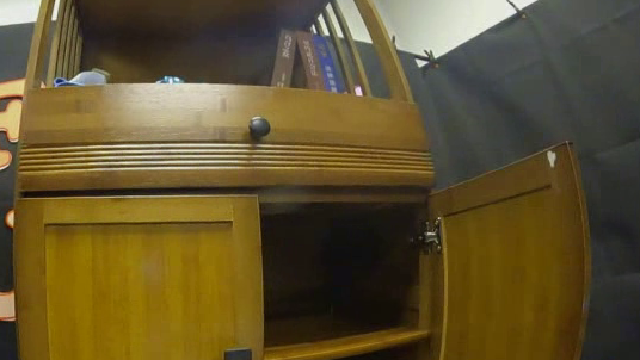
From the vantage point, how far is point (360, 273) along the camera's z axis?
0.726m

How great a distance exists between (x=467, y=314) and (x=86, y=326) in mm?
477

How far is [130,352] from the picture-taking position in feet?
1.064

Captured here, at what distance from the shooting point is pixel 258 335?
1.288ft

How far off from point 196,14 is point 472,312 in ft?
2.803

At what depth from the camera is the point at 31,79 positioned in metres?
0.364

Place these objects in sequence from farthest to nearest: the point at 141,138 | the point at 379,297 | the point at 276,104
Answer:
the point at 379,297
the point at 276,104
the point at 141,138

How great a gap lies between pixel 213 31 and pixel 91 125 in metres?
0.608

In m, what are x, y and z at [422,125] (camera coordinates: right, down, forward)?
(0.167, -0.096, 0.588)

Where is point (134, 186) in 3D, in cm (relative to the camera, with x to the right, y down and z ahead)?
(-19.7, 0.6, 37.3)

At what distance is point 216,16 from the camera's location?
816mm

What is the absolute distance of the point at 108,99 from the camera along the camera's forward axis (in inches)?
15.48

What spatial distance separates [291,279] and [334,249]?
4.54 inches

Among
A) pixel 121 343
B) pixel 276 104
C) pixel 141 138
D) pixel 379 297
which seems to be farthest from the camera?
pixel 379 297

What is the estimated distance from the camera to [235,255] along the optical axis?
0.405 metres

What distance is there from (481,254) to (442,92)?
84.1cm

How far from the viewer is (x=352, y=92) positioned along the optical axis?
76.7 cm

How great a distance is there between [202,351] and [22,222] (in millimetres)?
257

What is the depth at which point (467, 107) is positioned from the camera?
46.18 inches

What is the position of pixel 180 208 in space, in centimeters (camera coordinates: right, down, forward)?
(-14.9, 3.4, 38.9)

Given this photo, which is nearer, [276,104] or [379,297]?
[276,104]

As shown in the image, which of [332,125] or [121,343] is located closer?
[121,343]
